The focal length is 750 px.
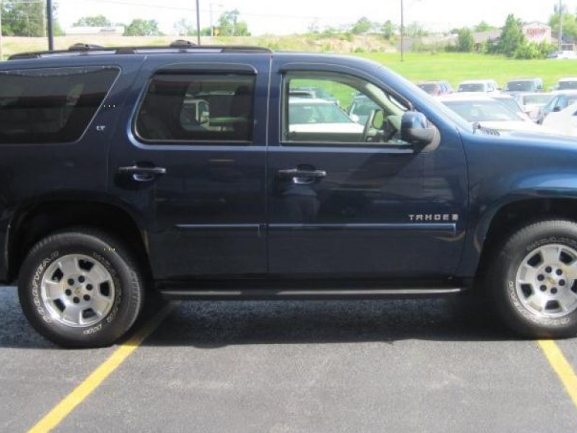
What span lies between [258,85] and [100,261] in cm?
164

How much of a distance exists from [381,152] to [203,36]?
6884 cm

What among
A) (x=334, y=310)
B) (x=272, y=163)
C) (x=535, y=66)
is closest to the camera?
(x=272, y=163)

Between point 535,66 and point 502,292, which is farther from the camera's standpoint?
point 535,66

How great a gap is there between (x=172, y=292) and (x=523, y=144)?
8.61ft

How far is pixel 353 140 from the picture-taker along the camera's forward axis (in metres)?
5.27

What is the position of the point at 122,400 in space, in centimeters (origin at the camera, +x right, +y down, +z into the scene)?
(-97, 107, 440)

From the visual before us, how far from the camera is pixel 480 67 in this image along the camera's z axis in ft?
238

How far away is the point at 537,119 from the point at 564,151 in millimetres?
21029

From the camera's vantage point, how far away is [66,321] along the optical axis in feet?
17.4

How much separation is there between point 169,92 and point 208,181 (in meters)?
0.72

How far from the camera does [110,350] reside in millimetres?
5330

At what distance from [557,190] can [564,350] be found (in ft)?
3.58

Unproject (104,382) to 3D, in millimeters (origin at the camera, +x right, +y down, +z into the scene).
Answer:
(-1146, 1035, 4690)

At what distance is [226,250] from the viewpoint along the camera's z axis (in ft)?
16.8

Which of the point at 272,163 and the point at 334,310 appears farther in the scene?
the point at 334,310

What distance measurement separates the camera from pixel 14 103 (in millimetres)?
5283

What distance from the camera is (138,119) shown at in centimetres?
517

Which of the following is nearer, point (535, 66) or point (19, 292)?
point (19, 292)

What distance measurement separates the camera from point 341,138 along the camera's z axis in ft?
17.3

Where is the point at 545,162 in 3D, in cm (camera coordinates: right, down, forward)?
(174, -37, 502)

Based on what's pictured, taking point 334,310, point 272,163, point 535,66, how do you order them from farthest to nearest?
point 535,66
point 334,310
point 272,163

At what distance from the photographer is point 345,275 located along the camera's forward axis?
5190 mm
